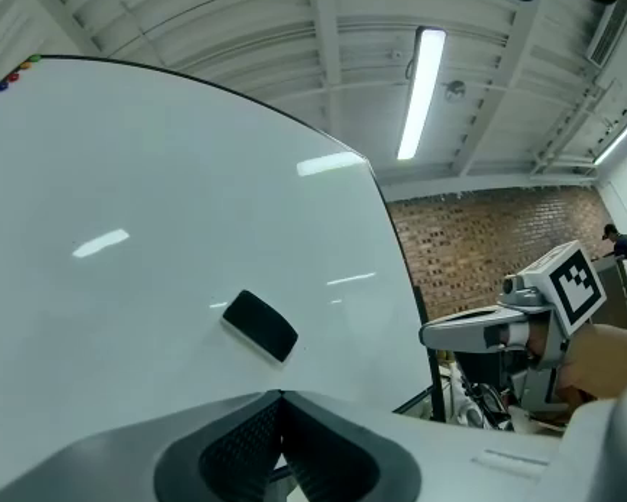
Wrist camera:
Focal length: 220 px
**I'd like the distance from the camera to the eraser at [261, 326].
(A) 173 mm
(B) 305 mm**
B

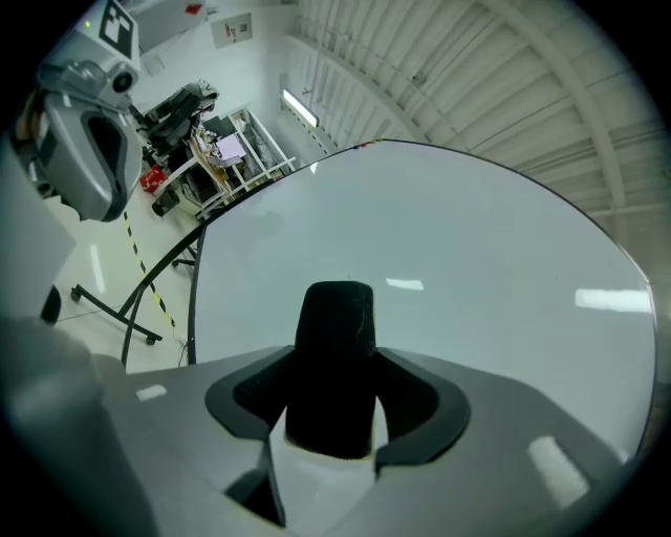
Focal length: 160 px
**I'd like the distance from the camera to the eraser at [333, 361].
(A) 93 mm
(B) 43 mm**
A

